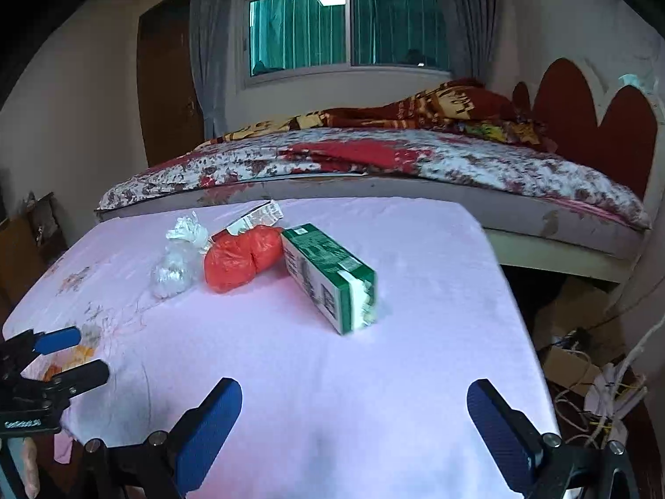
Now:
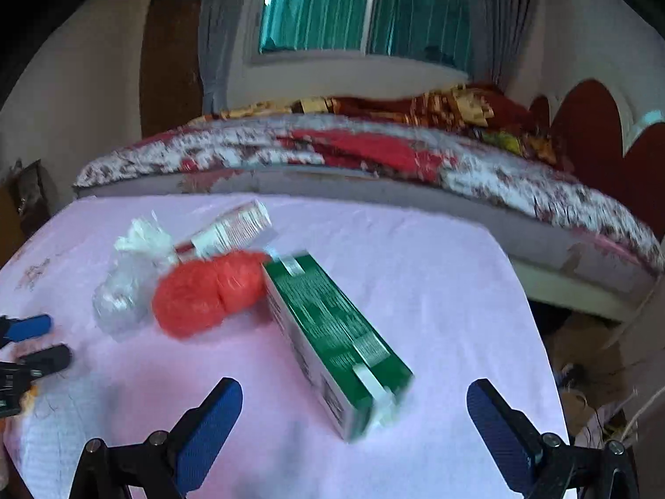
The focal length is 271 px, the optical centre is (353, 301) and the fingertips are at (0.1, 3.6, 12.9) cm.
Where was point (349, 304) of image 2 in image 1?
[337, 245]
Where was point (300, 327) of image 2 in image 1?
[307, 258]
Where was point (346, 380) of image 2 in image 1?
[334, 277]
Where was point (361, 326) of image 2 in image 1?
[344, 254]
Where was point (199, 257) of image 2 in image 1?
[234, 235]
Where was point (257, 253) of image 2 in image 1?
[276, 227]
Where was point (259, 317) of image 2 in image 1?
[279, 273]
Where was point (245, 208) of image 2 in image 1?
[263, 206]
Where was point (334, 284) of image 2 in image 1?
[327, 237]
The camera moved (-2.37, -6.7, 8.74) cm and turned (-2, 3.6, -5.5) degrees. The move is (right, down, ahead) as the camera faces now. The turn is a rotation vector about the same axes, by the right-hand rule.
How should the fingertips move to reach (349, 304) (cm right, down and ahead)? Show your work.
Same point in image 1: (337, 245)
Lens distortion: small
Corrected for the turn = (337, 245) rotated by (2, -3.6, 5.5) degrees = (326, 233)
Parallax in y = 233 - 304 = -71 px
Pixels from centre = 233 - 301 = -68 px
Depth = (focal length * move down - pixels from centre * move ahead) / parallax = (271 * (-6.7) - (-68) * 8.74) / (-71) = (-1815.7 - (-594.32)) / (-71) = -1221.38 / (-71) = 17.2 cm
Right of the camera = (x - centre x) * depth / focal length = (349 - 353) * 17.2 / 271 = -0.3 cm
Down from the camera = (y - centre y) * depth / focal length = (304 - 301) * 17.2 / 271 = 0.2 cm
From the fingertips = (right, down, depth) - fingertips = (-0.3, 0.2, 17.2) - (0.1, 3.6, 12.9) = (-0.4, -3.4, 4.3) cm
Between the fingers? no
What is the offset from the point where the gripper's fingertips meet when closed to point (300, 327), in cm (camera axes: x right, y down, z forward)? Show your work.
Same point in image 1: (307, 258)
Lens distortion: small
Corrected for the turn = (307, 258) rotated by (2, -3.6, 5.5) degrees = (294, 243)
Parallax in y = 243 - 327 = -84 px
Pixels from centre = 243 - 301 = -58 px
Depth = (focal length * move down - pixels from centre * move ahead) / parallax = (271 * (-6.7) - (-58) * 8.74) / (-84) = (-1815.7 - (-506.92)) / (-84) = -1308.78 / (-84) = 15.6 cm
Right of the camera = (x - centre x) * depth / focal length = (300 - 353) * 15.6 / 271 = -3.1 cm
Down from the camera = (y - centre y) * depth / focal length = (327 - 301) * 15.6 / 271 = 1.5 cm
From the fingertips = (right, down, depth) - fingertips = (-3.1, 1.5, 15.6) - (0.1, 3.6, 12.9) = (-3.2, -2.1, 2.7) cm
Between the fingers? no
